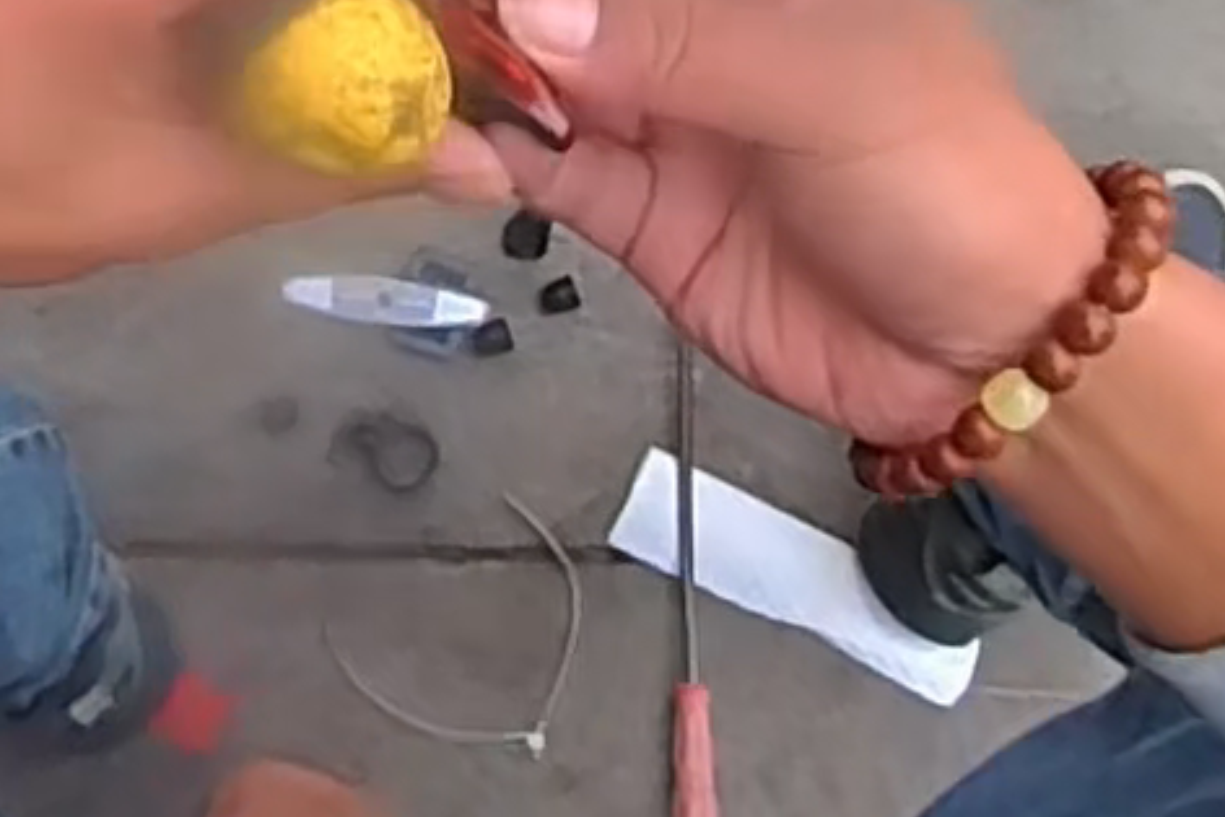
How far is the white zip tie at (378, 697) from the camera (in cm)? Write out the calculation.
Edges: (364, 701), (571, 552)
True size ≈ 13.8 cm
Size in pixels = √((571 - 364)² + (701 - 552)²) = 255 px
Focal length ≈ 1680 px
Distance from the camera = focal length · true size / size in pixels = 1680 · 13.8 / 255 = 90.9 cm
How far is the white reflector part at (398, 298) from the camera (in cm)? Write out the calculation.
Edges: (281, 292), (491, 311)
True size ≈ 11.3 cm
Size in pixels = √((491 - 281)² + (311 - 292)²) = 211 px
Distance from the camera = focal length · true size / size in pixels = 1680 · 11.3 / 211 = 90.0 cm
